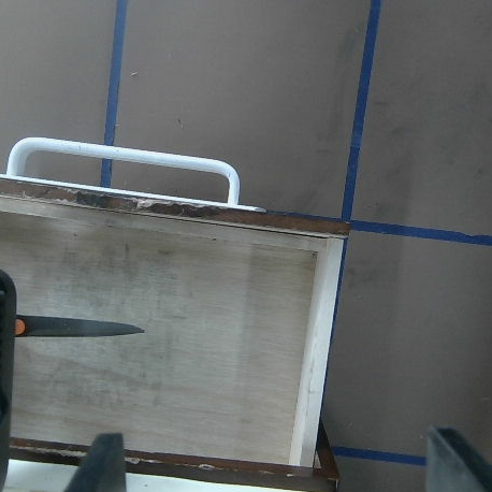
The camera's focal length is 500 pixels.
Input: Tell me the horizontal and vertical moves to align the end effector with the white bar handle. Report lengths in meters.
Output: 0.158 metres left / 0.117 metres up
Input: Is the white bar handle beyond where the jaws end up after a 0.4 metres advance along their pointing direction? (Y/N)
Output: N
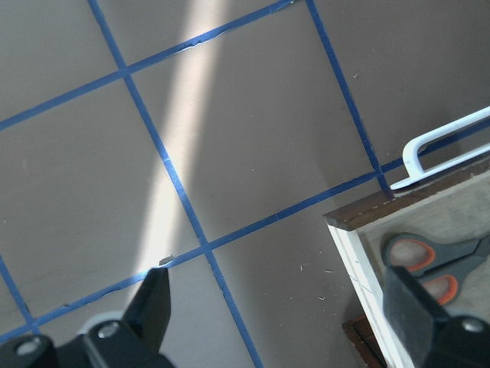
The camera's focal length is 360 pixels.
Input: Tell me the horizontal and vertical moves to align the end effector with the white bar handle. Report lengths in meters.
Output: 0.124 metres right / 0.018 metres up
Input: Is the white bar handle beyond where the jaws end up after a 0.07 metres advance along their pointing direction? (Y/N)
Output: Y
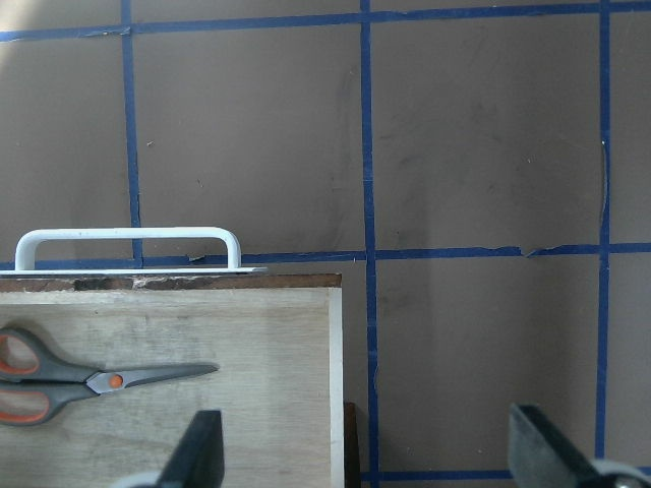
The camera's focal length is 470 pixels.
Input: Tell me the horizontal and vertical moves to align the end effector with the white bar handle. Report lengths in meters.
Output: 0.235 metres left / 0.036 metres up
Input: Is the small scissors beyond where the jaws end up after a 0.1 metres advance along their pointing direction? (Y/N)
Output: Y
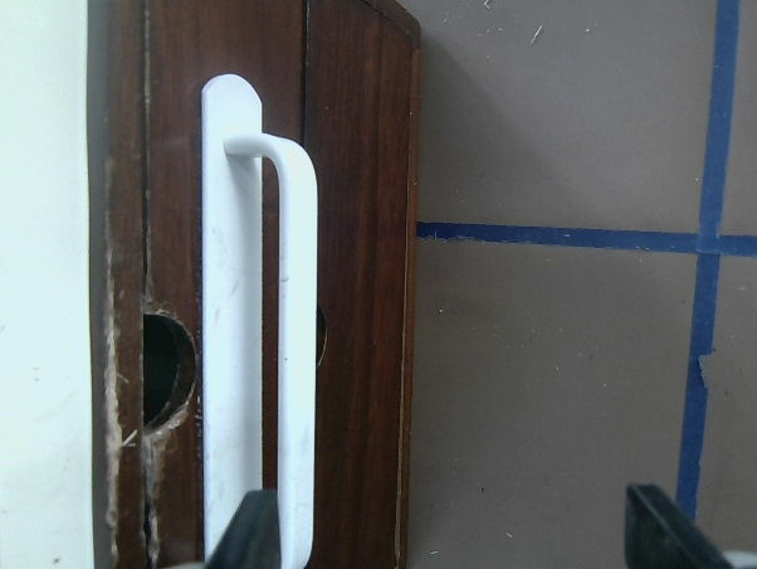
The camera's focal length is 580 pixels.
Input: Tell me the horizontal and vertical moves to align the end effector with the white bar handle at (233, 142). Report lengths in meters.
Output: 0.071 metres left / 0.103 metres up
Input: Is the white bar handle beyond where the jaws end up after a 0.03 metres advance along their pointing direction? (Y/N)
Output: Y
